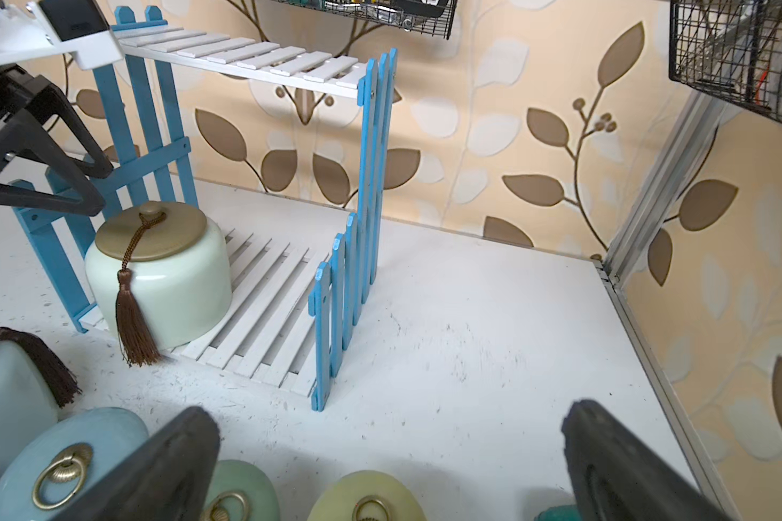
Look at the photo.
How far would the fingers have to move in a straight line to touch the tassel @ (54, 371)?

approximately 37.4 cm

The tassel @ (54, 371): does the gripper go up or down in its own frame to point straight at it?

down

